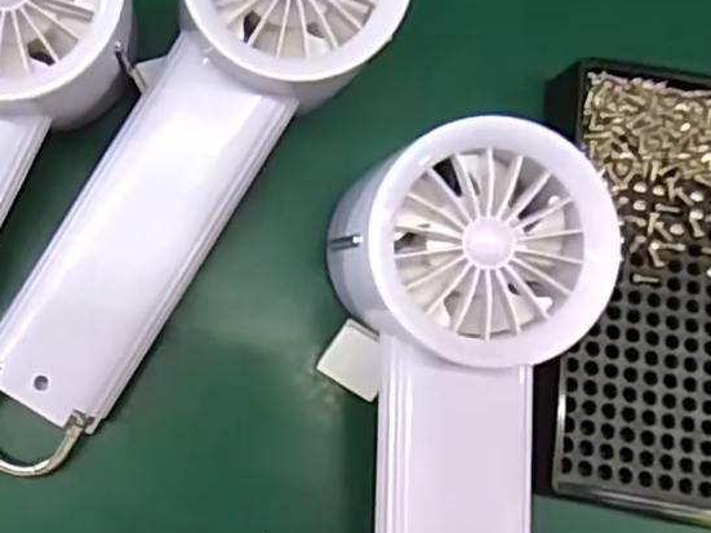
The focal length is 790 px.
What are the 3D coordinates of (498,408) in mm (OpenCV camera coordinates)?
(37, 38, 230)

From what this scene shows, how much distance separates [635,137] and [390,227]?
0.359ft

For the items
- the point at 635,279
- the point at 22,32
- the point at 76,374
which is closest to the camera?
the point at 22,32

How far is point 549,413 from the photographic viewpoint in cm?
25.0

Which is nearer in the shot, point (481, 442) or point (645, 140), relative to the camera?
point (481, 442)

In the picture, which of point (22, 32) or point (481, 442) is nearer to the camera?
point (22, 32)

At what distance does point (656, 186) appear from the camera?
0.278 meters

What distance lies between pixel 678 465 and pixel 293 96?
6.34 inches

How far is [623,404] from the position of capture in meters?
0.265

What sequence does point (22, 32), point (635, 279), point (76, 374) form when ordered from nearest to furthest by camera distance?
point (22, 32) → point (76, 374) → point (635, 279)

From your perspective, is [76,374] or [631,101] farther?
[631,101]

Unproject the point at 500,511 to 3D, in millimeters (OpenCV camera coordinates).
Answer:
(37, 66, 228)

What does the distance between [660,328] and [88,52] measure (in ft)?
0.635

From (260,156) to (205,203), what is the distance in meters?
0.024

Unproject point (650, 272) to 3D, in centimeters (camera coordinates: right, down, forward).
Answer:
(9.0, 0.1, 27.3)

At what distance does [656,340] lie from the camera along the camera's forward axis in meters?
0.270

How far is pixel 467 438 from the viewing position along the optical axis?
0.744ft

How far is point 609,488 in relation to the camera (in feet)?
0.850

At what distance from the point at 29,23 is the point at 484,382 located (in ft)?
0.515

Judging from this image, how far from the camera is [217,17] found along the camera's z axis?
210 mm

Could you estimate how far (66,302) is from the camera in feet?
0.694

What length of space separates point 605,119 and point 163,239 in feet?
0.491

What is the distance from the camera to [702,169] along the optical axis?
28.0cm
